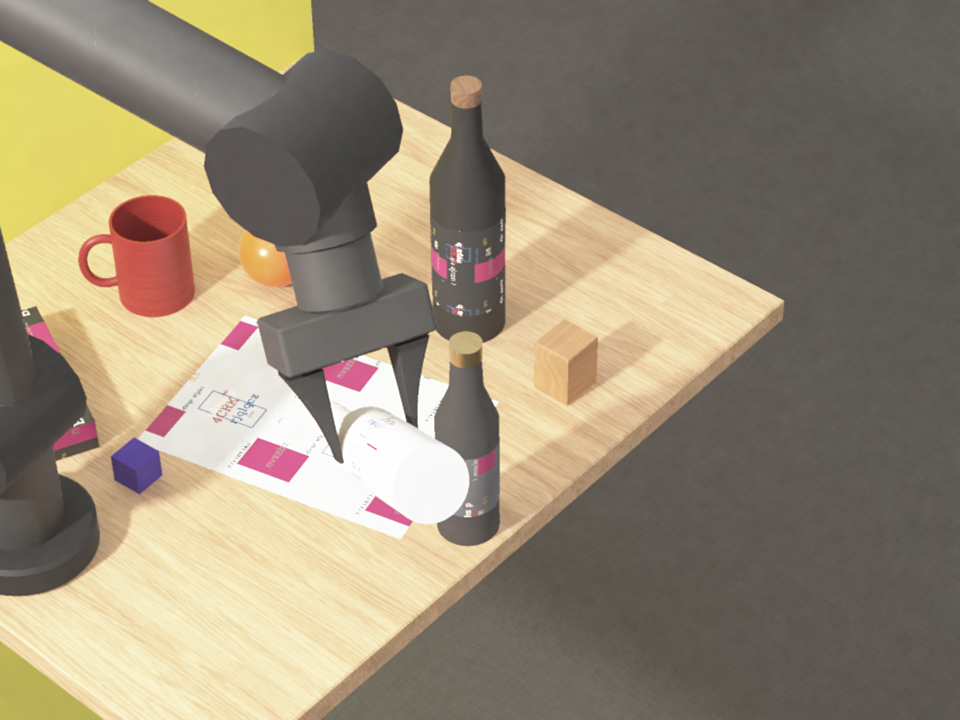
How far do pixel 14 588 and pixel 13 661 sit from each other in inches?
30.54

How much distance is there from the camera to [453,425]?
207.7cm

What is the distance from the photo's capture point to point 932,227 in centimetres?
390.5

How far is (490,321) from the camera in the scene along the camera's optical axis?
2370 millimetres

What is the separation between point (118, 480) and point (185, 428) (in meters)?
0.095

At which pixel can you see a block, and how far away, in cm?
[136,465], 220.9 cm

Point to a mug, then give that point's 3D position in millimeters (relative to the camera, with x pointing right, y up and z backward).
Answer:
[147, 256], at (-340, 106, -2361)

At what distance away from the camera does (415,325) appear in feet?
5.777

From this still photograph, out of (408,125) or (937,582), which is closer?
(408,125)

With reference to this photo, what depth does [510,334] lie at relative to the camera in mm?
2394

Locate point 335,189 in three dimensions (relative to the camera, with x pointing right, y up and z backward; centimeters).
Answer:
(-10.6, 12.5, -168.5)

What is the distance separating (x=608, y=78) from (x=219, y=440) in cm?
209.7

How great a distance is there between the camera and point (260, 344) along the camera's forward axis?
2.385 metres

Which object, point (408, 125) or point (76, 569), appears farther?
point (408, 125)

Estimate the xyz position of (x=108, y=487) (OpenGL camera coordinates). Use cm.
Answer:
(-36.0, -12.3, -223.4)

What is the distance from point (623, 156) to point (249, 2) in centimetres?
150.4

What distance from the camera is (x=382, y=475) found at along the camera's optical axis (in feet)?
5.585

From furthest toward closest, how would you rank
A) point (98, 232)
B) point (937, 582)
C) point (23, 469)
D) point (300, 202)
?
point (937, 582)
point (98, 232)
point (23, 469)
point (300, 202)

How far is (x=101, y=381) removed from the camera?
2345mm
